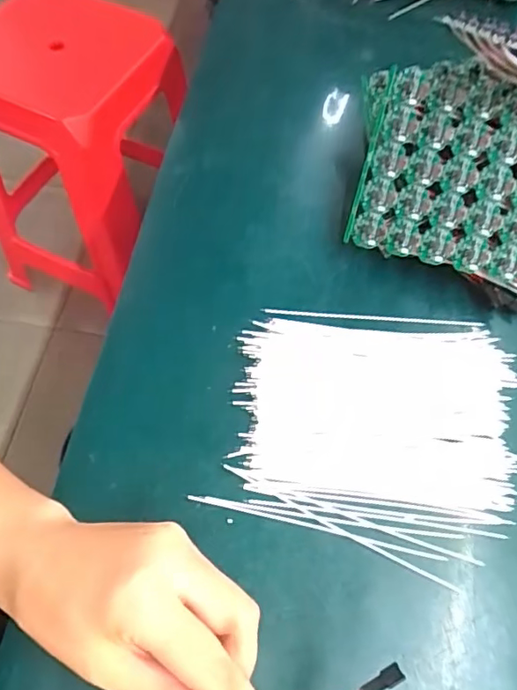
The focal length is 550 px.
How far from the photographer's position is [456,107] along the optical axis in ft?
1.174

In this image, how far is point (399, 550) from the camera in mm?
290

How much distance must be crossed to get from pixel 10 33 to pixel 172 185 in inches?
25.31

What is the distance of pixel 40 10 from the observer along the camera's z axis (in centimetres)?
88.4

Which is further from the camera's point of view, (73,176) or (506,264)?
(73,176)

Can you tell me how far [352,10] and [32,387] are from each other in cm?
93.0

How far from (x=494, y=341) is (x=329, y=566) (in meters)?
0.178

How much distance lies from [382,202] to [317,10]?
0.285m

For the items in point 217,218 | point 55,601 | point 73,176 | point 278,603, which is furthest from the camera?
point 73,176

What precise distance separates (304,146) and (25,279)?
2.938ft

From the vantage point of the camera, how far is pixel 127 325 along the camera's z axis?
0.365m

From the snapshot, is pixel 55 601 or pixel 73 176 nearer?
pixel 55 601

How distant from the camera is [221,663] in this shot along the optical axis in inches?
8.08

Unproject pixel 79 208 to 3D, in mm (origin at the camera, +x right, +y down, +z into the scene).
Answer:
(-293, -220, 944)

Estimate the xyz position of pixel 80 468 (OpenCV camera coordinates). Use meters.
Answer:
(-0.101, 0.071, 0.310)

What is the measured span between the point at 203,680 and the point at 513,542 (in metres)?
0.189

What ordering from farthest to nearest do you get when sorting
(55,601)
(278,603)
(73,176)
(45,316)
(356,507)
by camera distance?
1. (45,316)
2. (73,176)
3. (356,507)
4. (278,603)
5. (55,601)

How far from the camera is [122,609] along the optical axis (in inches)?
7.95

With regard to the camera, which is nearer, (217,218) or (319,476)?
(319,476)

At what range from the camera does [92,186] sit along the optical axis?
2.960ft

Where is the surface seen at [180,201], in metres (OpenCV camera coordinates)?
(-0.056, -0.102, 0.416)

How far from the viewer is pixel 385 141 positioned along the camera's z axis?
36.9 cm

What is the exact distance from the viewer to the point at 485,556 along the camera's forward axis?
0.947 ft
